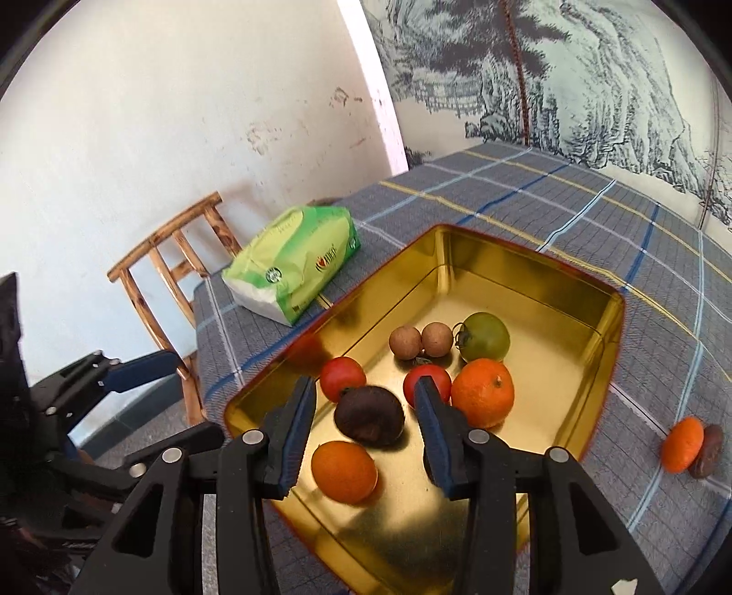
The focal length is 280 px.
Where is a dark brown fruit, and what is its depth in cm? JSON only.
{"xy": [369, 414], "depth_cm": 15.6}
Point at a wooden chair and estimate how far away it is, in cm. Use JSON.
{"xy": [164, 271], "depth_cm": 63.6}
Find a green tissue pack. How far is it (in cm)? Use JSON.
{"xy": [298, 265], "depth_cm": 25.6}
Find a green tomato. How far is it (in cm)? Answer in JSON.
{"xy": [486, 336], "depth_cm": 16.9}
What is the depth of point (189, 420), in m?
0.58
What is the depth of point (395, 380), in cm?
20.1
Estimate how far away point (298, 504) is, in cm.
14.1
